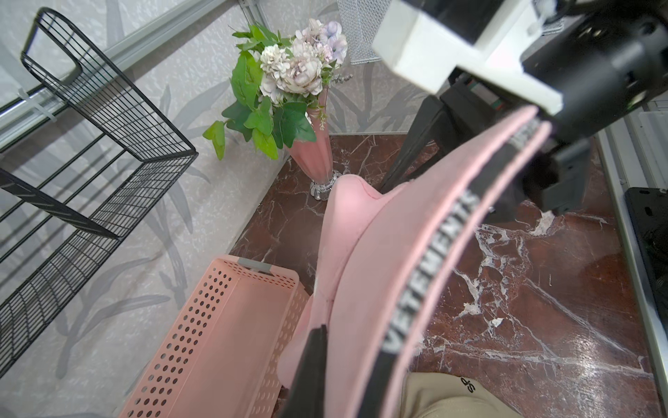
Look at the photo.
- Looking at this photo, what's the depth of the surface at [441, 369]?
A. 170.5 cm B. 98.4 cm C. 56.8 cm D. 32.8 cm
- D
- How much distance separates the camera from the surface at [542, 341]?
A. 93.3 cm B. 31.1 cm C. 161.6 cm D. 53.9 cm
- B
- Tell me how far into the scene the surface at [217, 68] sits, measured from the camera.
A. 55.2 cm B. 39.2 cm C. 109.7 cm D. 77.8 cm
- A
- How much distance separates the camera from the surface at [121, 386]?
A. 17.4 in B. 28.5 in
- A
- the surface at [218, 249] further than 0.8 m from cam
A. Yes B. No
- B
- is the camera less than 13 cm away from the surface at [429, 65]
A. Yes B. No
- A
